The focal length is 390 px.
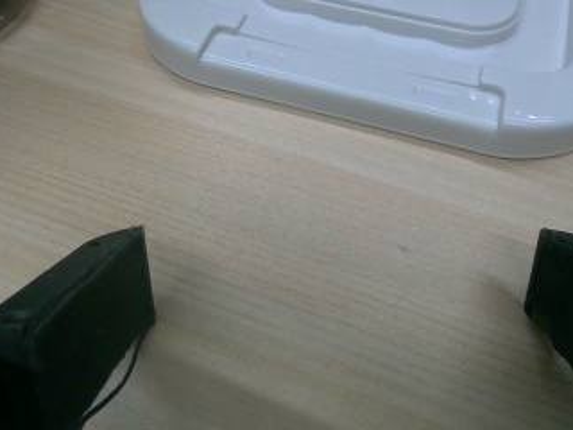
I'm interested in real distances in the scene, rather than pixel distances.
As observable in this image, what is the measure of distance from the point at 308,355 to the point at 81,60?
0.417 ft

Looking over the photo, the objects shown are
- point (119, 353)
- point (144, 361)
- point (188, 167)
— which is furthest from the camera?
point (188, 167)

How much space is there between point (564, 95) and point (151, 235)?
0.125m

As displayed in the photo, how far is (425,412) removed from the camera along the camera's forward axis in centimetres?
8.4

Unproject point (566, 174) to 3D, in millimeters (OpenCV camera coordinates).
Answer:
(83, -12, 110)

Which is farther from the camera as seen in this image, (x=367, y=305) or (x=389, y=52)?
(x=389, y=52)

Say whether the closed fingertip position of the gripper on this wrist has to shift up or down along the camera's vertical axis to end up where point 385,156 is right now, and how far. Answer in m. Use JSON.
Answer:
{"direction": "up", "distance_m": 0.024}

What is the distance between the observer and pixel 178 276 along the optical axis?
10.2 centimetres

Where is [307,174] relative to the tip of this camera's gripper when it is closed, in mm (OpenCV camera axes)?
(-8, -18, 2)

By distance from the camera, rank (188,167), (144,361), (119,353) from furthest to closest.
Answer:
(188,167)
(144,361)
(119,353)

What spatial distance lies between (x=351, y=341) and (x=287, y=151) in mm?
58

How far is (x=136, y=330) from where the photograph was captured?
7.7cm

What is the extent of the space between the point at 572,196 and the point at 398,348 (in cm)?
6.9

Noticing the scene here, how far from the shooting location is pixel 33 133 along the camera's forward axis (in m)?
0.125

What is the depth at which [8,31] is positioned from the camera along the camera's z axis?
0.488 ft

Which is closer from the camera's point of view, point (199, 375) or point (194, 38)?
point (199, 375)

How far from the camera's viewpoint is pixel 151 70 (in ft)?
0.447

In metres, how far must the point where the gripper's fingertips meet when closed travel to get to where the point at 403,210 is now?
0.021

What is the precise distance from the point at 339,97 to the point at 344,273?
0.053m

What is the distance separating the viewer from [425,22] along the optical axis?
12.7 centimetres

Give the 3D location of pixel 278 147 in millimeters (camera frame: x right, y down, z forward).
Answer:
(-2, -20, 119)

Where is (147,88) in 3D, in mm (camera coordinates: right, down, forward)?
(-46, -42, 132)

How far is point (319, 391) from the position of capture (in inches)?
3.44

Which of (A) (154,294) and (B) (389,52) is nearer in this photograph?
(A) (154,294)

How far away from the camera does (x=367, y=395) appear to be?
0.087 meters

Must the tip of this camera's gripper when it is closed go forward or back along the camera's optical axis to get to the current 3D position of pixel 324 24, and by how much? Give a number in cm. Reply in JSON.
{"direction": "forward", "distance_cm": 2.2}

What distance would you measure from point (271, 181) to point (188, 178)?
0.024 metres
